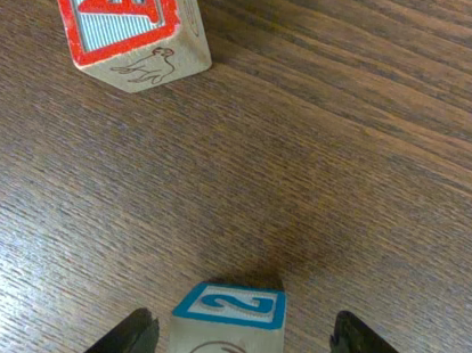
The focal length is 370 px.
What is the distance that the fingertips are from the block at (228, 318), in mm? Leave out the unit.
4
